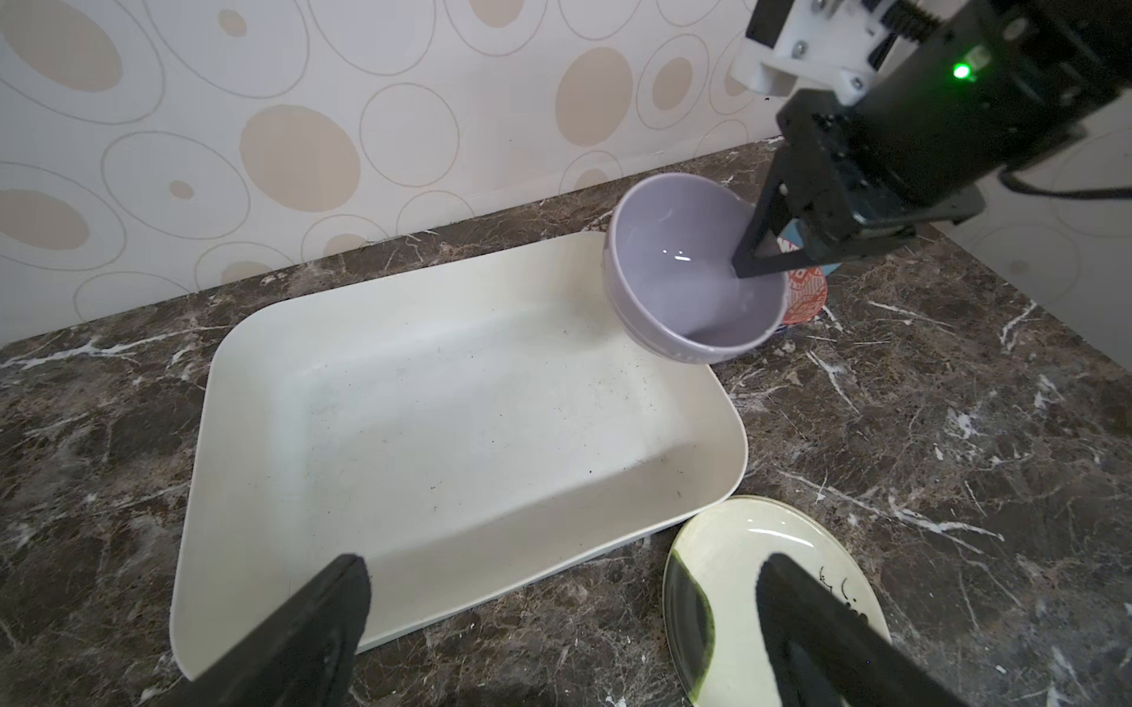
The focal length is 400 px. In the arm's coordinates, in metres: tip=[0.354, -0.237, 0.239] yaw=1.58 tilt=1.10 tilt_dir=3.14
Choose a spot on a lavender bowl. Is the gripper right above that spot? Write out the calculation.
Lavender bowl: at (697, 315)
Going straight down, the gripper lands at: (553, 637)
Offset right in the image ≈ 0.103 m
Offset up in the image ≈ 0.176 m
Image right, in the arm's axes = (cos(yaw), sin(yaw)) = (cos(1.58), sin(1.58)) = (-0.009, 1.000)
Image up, in the arm's axes = (-sin(yaw), cos(yaw)) = (-1.000, -0.009)
Move = offset right * image right + offset up * image up = 0.103 * (-0.009, 1.000) + 0.176 * (-1.000, -0.009) = (-0.177, 0.101) m
Goal = tip + move = (0.354, -0.237) + (-0.177, 0.101) = (0.177, -0.136) m
Length of the move = sqrt((-0.177)^2 + 0.101^2) = 0.204 m
Lined up (within 0.02 m)? 0.204 >= 0.02, so no
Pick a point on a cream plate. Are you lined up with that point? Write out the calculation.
Cream plate: at (725, 543)
Going straight down, the gripper lands at: (553, 637)
Offset right in the image ≈ 0.128 m
Offset up in the image ≈ 0.053 m
Image right, in the arm's axes = (cos(yaw), sin(yaw)) = (cos(1.58), sin(1.58)) = (-0.009, 1.000)
Image up, in the arm's axes = (-sin(yaw), cos(yaw)) = (-1.000, -0.009)
Move = offset right * image right + offset up * image up = 0.128 * (-0.009, 1.000) + 0.053 * (-1.000, -0.009) = (-0.054, 0.128) m
Goal = tip + move = (0.354, -0.237) + (-0.054, 0.128) = (0.300, -0.109) m
Length of the move = sqrt((-0.054)^2 + 0.128^2) = 0.139 m
Lined up (within 0.02 m)? 0.139 >= 0.02, so no
